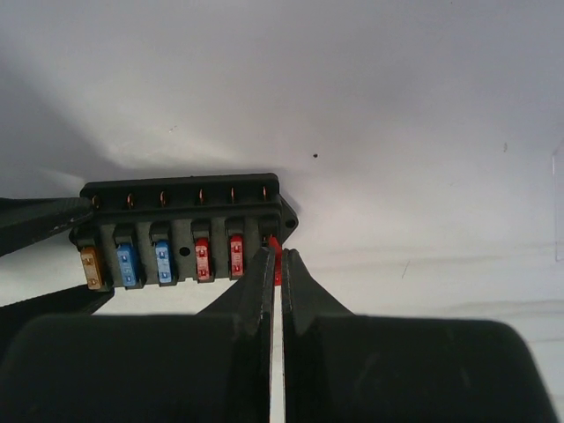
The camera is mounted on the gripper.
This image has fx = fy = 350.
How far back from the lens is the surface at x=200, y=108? 15.6 cm
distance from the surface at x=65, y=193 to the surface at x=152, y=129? 5.4 cm
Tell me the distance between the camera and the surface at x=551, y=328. 27.7 cm
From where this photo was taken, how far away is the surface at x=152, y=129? 15.7 cm
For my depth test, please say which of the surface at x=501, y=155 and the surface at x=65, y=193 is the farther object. the surface at x=501, y=155
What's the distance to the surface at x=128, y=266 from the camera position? 14.9 cm
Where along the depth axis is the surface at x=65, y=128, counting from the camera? 15.1 cm
